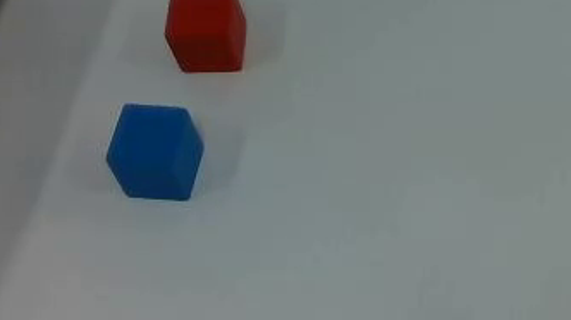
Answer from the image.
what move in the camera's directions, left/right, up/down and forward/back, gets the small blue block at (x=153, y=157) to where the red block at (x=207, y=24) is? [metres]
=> 0.014 m to the right, 0.062 m up, 0.037 m forward.
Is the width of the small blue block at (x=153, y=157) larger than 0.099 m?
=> No.
